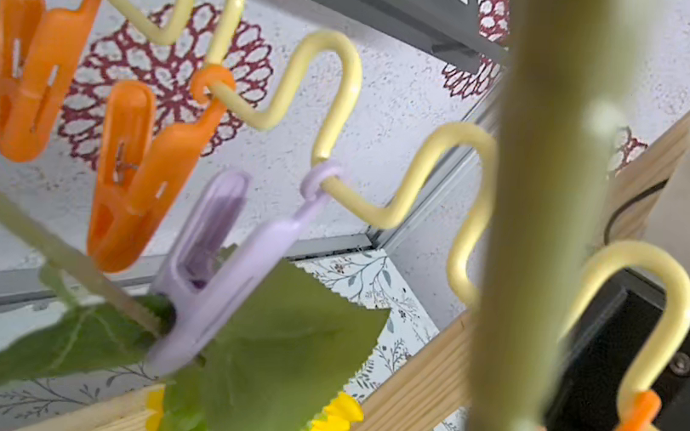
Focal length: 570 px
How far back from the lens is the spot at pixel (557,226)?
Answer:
Its depth is about 0.043 metres.
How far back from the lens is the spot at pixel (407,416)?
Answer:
Its depth is about 0.404 metres.
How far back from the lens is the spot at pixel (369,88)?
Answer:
Its depth is about 0.626 metres.
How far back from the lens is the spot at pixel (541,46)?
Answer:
Its depth is about 0.040 metres.
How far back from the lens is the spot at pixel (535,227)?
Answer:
Its depth is about 0.044 metres.
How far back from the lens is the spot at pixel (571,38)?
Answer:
Its depth is about 0.039 metres.
